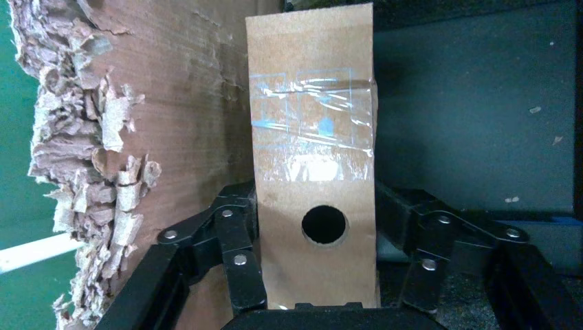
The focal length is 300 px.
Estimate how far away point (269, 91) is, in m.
0.135
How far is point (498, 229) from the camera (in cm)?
10.9
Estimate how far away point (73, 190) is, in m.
0.104
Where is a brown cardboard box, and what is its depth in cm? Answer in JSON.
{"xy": [312, 92], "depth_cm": 13.2}
